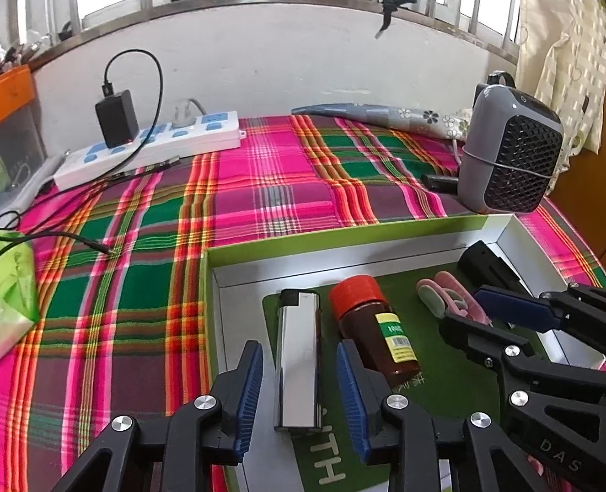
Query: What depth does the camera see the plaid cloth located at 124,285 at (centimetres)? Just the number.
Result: 16.5
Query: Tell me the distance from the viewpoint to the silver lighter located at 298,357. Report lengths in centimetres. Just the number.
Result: 12.8
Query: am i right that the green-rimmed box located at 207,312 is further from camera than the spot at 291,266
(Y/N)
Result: N
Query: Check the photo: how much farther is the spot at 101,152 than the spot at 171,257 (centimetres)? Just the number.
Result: 9.2
